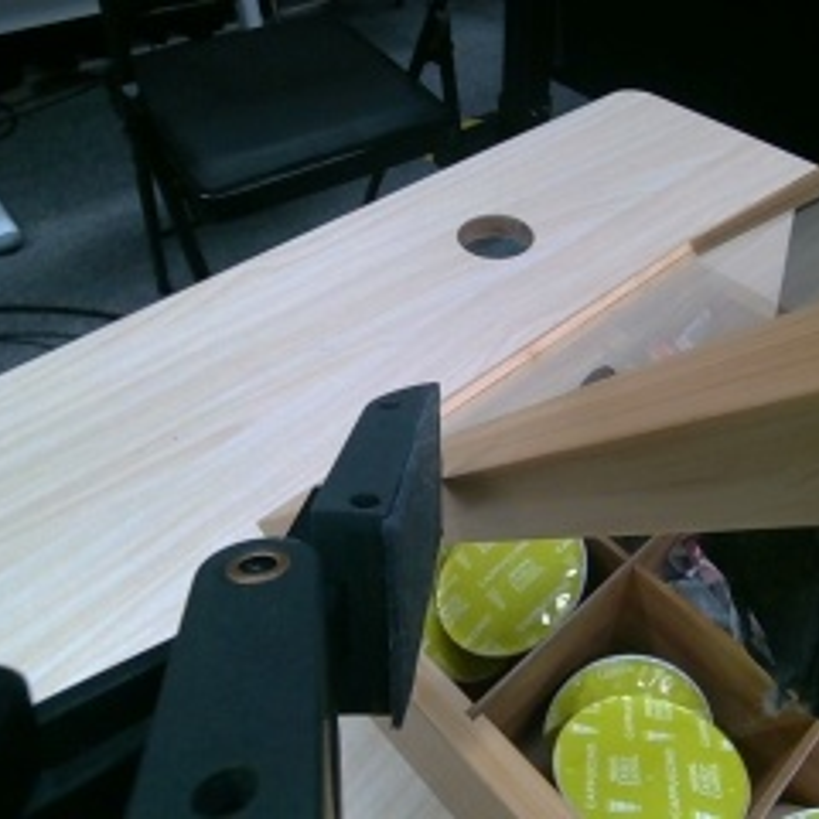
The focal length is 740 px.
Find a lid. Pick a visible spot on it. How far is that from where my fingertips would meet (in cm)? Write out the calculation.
Where the fingertips would meet: pixel (581, 458), depth ≈ 11.4 cm
Lid: pixel (646, 759), depth ≈ 20.6 cm
Ahead = object depth - fingertip depth = 20.6 - 11.4 = 9.2 cm
Right of the fingertips ≈ 2.6 cm
Down from the fingertips ≈ 9.0 cm
Straight-line distance = √(ahead² + right² + down²) = √(9.2² + 2.6² + 9.0²) = 13.1 cm
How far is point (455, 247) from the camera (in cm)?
47.3
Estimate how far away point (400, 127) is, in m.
1.019
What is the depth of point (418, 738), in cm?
22.9
